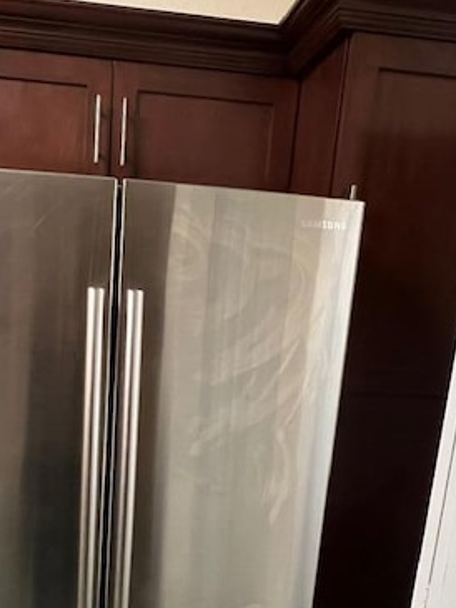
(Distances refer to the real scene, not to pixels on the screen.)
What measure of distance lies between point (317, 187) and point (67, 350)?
82 centimetres

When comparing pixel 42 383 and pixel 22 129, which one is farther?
pixel 22 129

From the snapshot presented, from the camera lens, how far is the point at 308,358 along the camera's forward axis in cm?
122

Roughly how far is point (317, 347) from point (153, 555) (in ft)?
1.73

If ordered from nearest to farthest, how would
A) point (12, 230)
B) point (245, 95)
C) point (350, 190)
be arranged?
point (12, 230) < point (350, 190) < point (245, 95)

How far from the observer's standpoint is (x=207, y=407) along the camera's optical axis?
1.16m

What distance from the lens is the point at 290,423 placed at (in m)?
1.21

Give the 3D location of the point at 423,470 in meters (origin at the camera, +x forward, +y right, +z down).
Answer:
(1.60, 0.50, 0.44)

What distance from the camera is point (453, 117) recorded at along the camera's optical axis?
1564mm

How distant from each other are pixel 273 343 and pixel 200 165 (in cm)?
78

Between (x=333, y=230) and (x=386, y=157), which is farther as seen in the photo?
(x=386, y=157)

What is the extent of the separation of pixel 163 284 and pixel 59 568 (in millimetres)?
595

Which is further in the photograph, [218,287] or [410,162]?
[410,162]

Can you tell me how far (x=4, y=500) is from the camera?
1076 millimetres

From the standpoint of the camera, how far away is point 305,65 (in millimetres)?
1752

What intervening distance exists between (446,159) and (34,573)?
131 centimetres

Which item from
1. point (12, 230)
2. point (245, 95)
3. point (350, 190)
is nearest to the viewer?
point (12, 230)

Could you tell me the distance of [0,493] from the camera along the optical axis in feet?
3.52

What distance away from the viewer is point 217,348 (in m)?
1.16

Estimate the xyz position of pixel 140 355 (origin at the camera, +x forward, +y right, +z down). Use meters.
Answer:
(1.11, -0.17, 0.10)

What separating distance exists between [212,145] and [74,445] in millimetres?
1025

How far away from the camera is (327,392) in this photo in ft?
4.08

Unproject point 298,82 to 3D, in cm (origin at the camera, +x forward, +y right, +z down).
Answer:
(184, 18, -59)
